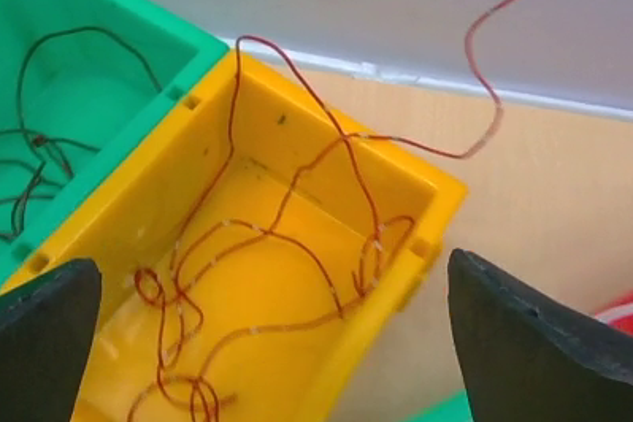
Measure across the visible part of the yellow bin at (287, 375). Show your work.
Actual size ≈ 11.6 cm
Opposite edges: (82, 206), (338, 393)
Apparent size = sqrt((338 - 82)^2 + (393 - 206)^2) = 317 px
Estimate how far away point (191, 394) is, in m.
0.277
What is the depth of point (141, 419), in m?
0.273
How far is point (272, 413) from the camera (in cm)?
27.3
